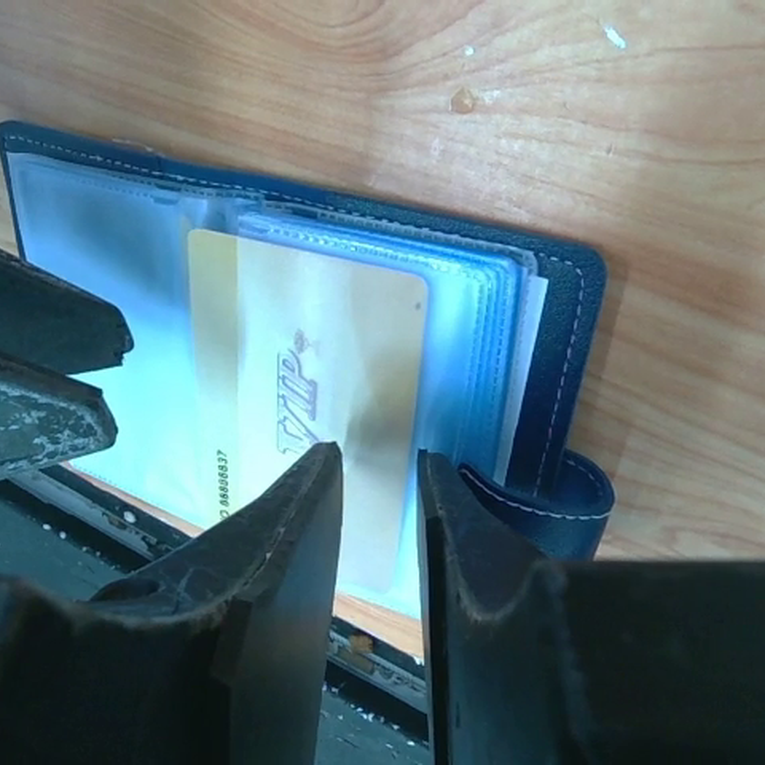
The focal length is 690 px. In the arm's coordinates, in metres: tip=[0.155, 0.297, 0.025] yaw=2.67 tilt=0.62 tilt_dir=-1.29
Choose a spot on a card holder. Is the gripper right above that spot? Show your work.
Card holder: pixel (544, 490)
Going straight down, the gripper lands at: (383, 454)
Offset right in the image ≈ 0.036 m
Offset up in the image ≈ 0.000 m
Image right, in the arm's axes = (cos(yaw), sin(yaw)) = (cos(2.67), sin(2.67)) = (-0.891, 0.454)
Image up, in the arm's axes = (-sin(yaw), cos(yaw)) = (-0.454, -0.891)
Move = offset right × image right + offset up × image up = 0.036 × (-0.891, 0.454) + 0.000 × (-0.454, -0.891) = (-0.032, 0.016) m
New position = tip + move = (0.155, 0.297) + (-0.032, 0.016) = (0.123, 0.313) m
Distance to move = √((-0.032)² + 0.016²) = 0.036 m
Lined up (within 0.02 m)? 0.036 ≥ 0.02, so no
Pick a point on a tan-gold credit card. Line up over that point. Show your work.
Tan-gold credit card: pixel (305, 317)
Going straight down, the gripper lands at: (383, 454)
Offset right in the image ≈ -0.017 m
Offset up in the image ≈ 0.031 m
Image right, in the arm's axes = (cos(yaw), sin(yaw)) = (cos(2.67), sin(2.67)) = (-0.891, 0.454)
Image up, in the arm's axes = (-sin(yaw), cos(yaw)) = (-0.454, -0.891)
Move = offset right × image right + offset up × image up = -0.017 × (-0.891, 0.454) + 0.031 × (-0.454, -0.891) = (0.001, -0.035) m
New position = tip + move = (0.155, 0.297) + (0.001, -0.035) = (0.156, 0.262) m
Distance to move = √(0.001² + (-0.035)²) = 0.035 m
Lined up to begin with (within 0.02 m)? 0.035 ≥ 0.02, so no
